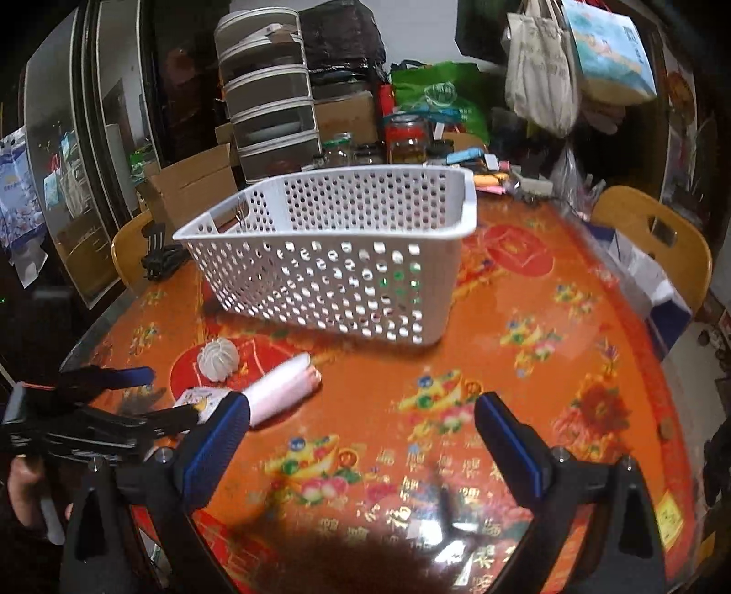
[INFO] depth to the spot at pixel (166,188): 0.440 meters
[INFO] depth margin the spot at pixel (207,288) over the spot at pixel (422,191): 0.070 meters
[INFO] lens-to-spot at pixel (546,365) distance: 0.217 meters
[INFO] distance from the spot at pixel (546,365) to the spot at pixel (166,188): 0.699 meters
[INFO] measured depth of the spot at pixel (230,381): 0.252 meters
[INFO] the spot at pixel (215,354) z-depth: 0.234 meters
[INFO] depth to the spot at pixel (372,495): 0.162 meters
